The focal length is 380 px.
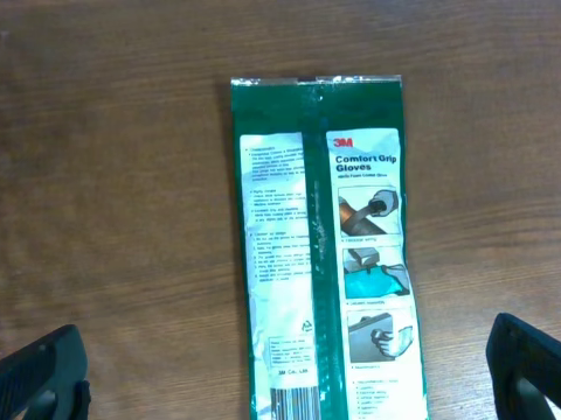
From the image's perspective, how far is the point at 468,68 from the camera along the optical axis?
0.33 meters

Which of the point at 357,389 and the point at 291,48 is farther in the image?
the point at 291,48

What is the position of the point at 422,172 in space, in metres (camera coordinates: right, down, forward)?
(0.119, -0.032, 0.320)

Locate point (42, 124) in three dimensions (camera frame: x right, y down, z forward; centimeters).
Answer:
(-19.8, -7.2, 31.3)

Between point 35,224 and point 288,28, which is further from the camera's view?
point 288,28

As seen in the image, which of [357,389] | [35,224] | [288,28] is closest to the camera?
[357,389]

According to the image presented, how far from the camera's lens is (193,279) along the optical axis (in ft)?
1.00

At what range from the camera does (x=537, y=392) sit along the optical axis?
3.17 inches

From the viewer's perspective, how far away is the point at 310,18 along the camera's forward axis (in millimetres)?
331

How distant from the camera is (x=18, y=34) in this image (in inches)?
12.61

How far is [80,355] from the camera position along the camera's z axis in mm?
94

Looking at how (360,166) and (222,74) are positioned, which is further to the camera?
(222,74)

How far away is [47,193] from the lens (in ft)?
1.01

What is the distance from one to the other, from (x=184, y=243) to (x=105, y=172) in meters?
0.09

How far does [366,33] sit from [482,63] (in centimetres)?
10.5

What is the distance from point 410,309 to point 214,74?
249 mm

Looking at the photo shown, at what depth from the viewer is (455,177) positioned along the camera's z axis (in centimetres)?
32.0

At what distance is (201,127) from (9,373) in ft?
0.88

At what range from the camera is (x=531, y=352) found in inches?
3.03

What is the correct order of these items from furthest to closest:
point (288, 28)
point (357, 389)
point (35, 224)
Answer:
1. point (288, 28)
2. point (35, 224)
3. point (357, 389)

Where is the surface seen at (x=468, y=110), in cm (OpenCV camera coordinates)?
(16.2, -8.6, 32.7)

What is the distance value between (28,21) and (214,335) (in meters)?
0.31

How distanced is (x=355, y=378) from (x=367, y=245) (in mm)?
100
